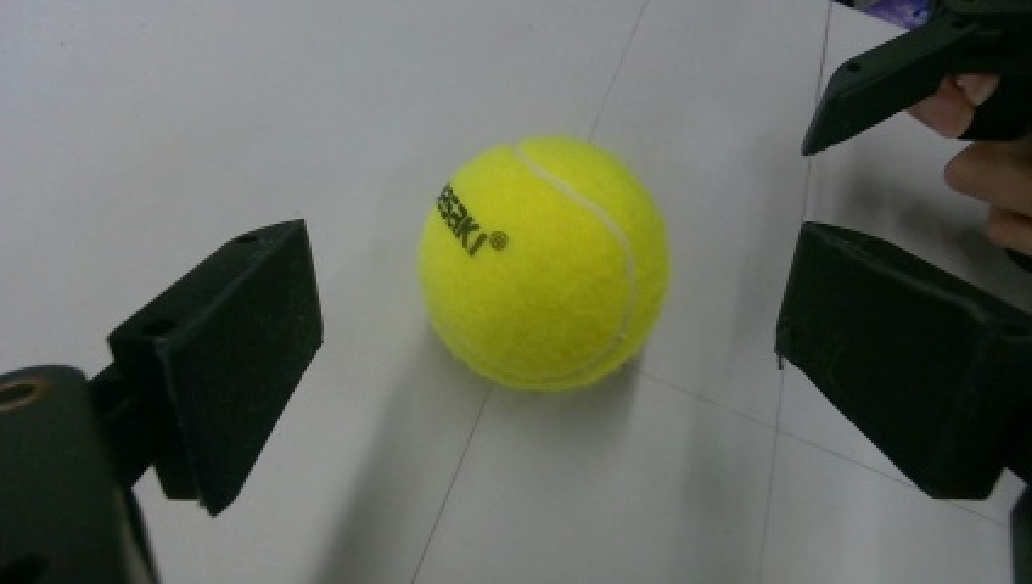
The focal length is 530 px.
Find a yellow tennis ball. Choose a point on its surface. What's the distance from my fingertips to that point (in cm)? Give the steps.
Where the fingertips would meet: pixel (538, 269), depth ~ 10.8 cm
Yellow tennis ball: pixel (543, 246), depth ~ 11.4 cm
Forward = object depth - fingertip depth = 11.4 - 10.8 = 0.6 cm
Right of the fingertips ~ 0.1 cm
Down from the fingertips ~ -0.5 cm
Distance = sqrt(forward**2 + right**2 + down**2) = sqrt(0.6**2 + 0.1**2 + (-0.5)**2) = 0.8 cm
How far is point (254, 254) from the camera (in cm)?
8.1
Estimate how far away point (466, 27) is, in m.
0.233
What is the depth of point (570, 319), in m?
0.117
